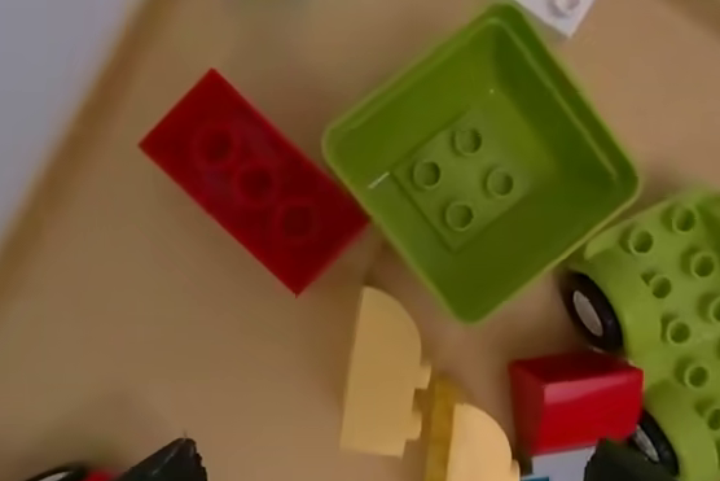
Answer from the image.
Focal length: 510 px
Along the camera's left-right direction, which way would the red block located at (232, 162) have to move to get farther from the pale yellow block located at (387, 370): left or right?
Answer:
Left
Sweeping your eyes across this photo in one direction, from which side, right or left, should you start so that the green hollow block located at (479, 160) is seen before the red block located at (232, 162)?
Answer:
Right
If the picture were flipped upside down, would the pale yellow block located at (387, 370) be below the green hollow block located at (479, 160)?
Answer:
No
